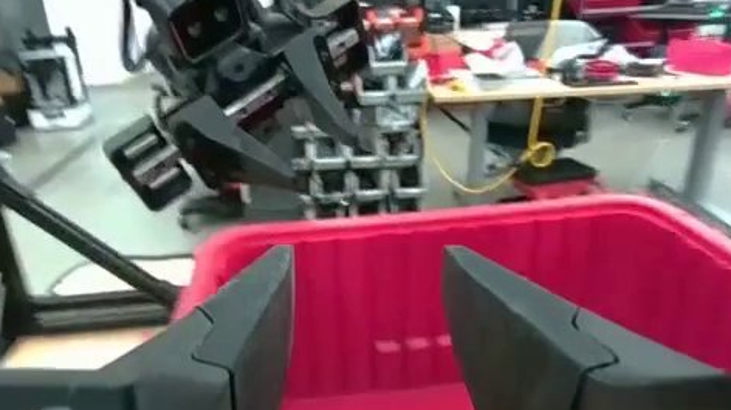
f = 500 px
what is distance of the spot at (719, 119) to the camera
2623 mm.
what is distance of the spot at (370, 396) to the camera
539 mm.
what is distance of the spot at (372, 78) to the camera
2165 mm.
